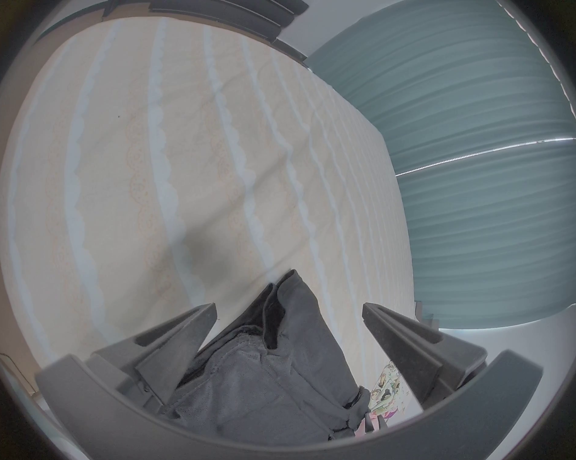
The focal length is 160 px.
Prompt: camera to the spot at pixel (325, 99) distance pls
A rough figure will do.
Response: 36 centimeters

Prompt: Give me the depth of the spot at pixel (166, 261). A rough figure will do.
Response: 10 centimeters

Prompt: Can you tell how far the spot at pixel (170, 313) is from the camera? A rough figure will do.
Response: 10 centimeters

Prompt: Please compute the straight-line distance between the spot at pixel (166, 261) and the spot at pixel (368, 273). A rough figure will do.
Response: 39 centimeters

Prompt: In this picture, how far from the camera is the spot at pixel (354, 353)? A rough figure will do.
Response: 28 centimeters

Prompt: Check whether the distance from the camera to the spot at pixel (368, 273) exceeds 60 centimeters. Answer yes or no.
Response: no

